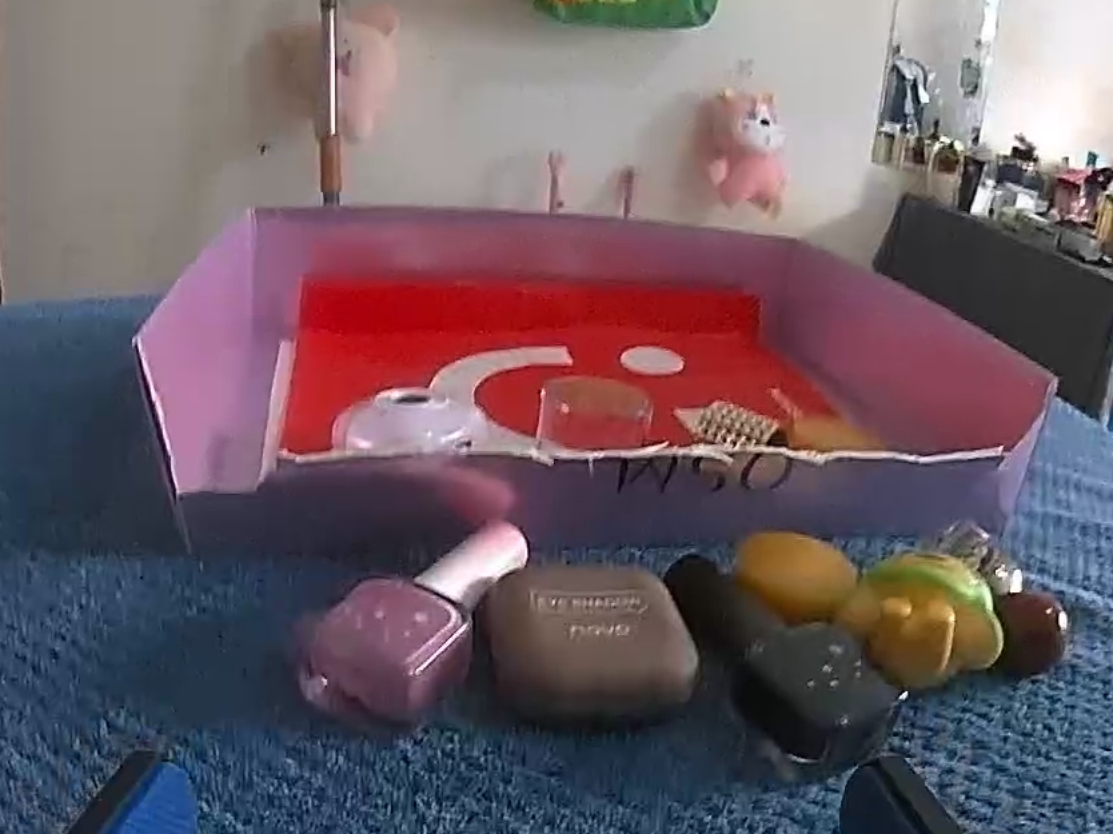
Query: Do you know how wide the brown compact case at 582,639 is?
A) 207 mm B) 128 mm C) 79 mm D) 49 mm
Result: D
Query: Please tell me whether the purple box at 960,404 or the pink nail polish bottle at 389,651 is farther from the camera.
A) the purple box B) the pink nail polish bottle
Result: A
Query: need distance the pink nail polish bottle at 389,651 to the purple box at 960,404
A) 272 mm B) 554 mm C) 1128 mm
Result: A
